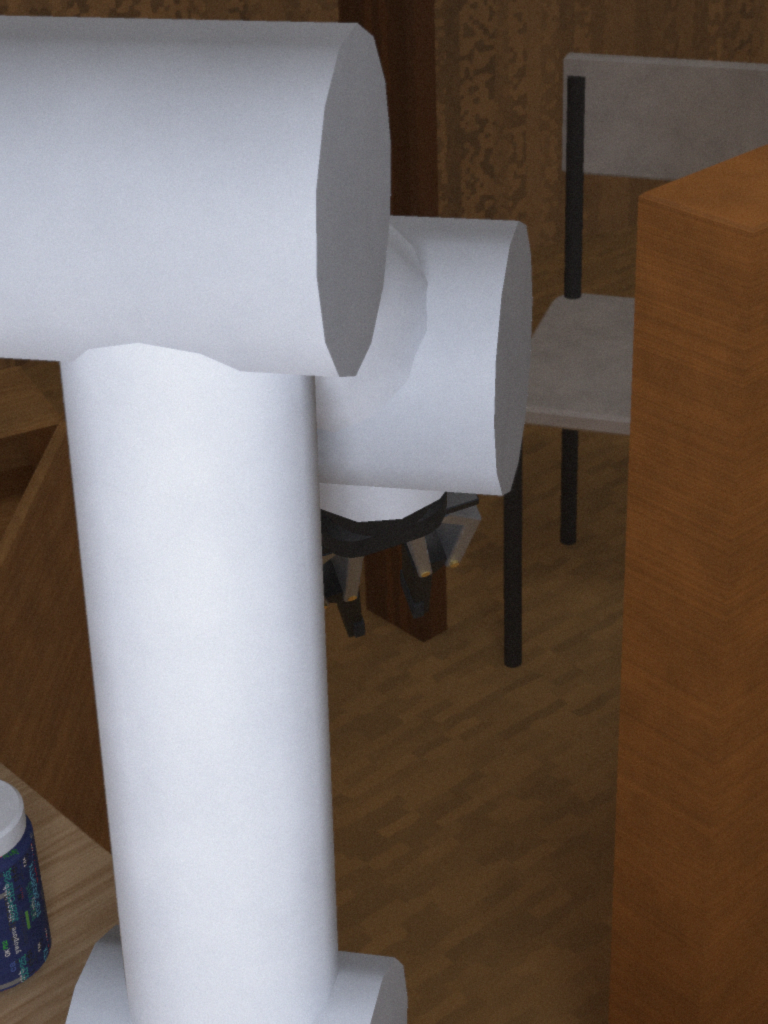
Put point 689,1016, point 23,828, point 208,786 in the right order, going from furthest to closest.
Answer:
point 689,1016, point 23,828, point 208,786

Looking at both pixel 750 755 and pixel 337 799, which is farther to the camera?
pixel 337 799

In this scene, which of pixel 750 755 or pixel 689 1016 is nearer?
pixel 750 755

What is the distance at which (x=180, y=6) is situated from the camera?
3.688 m

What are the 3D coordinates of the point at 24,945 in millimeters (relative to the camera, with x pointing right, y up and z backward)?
(-191, -230, -980)

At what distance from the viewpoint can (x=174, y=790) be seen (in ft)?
2.019

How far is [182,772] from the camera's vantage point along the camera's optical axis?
61.2 cm

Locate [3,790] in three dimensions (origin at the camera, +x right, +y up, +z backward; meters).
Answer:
(-0.201, -0.147, -0.975)

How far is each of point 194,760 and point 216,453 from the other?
11.1 cm

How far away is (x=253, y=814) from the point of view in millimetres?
623

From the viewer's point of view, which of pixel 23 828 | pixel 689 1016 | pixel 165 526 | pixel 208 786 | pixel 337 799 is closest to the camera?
pixel 165 526

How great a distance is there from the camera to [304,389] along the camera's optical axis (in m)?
0.580

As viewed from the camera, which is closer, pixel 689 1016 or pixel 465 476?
pixel 465 476

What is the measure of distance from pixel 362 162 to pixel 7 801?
0.519 m

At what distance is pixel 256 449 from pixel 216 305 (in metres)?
0.059

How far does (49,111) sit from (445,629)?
247.2 cm

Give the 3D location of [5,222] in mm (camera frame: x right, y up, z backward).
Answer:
(-107, 82, -524)

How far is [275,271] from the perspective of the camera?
1.682 ft

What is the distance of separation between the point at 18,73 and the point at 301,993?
0.338 metres

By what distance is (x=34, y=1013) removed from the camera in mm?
977

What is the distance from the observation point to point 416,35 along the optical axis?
246.5cm

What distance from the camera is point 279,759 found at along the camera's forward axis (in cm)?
61.9

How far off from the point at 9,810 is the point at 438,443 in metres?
0.401
